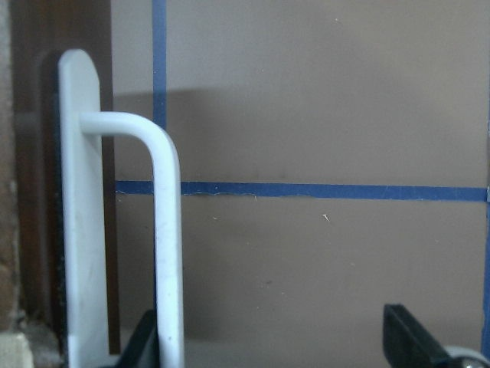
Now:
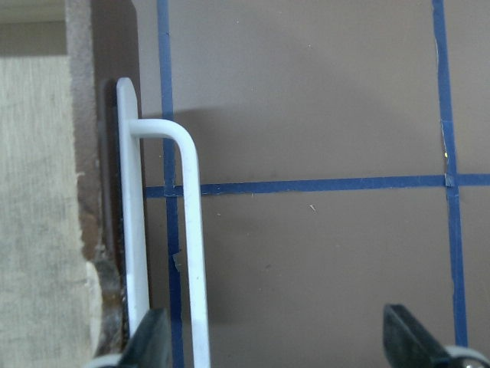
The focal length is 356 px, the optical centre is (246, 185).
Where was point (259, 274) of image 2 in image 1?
[259, 291]
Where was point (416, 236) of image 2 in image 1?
[446, 258]
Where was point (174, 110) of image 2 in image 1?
[168, 90]
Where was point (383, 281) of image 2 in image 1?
hidden
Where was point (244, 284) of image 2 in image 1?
[240, 300]
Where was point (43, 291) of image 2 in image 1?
out of view
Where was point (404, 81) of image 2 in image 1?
[449, 71]
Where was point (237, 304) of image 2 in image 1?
[231, 323]
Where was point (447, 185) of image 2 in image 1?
[488, 200]
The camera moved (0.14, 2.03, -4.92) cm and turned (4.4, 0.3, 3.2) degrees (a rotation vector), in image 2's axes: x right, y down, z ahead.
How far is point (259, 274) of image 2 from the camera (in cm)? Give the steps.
Same point in image 1: (259, 291)
Lens distortion: small
Without the rotation = (259, 291) rotated by (-4.4, -0.3, -3.2) degrees = (264, 321)
Disparity in y = 321 - 274 = 47 px
Pixels from centre = 321 - 185 = 136 px
Depth = (focal length * move down - pixels from centre * move ahead) / disparity = (356 * 2.03 - 136 * (-4.92)) / 47 = (722.68 - (-669.12)) / 47 = 1391.8 / 47 = 29.6 cm
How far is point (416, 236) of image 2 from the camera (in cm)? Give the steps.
Same point in image 1: (446, 258)
Lens distortion: small
Without the rotation = (446, 258) rotated by (-4.4, -0.3, -3.2) degrees = (452, 275)
Disparity in y = 275 - 236 = 39 px
Pixels from centre = 275 - 185 = 90 px
Depth = (focal length * move down - pixels from centre * move ahead) / disparity = (356 * 2.03 - 90 * (-4.92)) / 39 = (722.68 - (-442.8)) / 39 = 1165.48 / 39 = 29.9 cm
